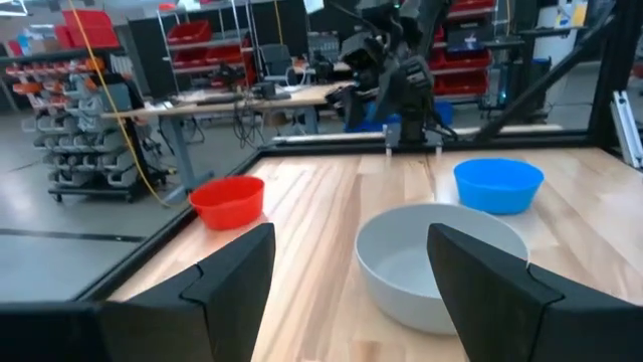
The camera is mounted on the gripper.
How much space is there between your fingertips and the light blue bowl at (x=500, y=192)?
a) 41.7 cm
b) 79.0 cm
a)

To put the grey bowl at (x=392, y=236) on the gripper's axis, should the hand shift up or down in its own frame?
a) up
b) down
b)

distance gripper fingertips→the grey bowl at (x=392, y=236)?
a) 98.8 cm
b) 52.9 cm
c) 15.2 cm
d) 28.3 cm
d)

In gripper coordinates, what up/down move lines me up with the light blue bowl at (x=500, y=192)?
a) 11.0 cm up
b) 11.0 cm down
b)

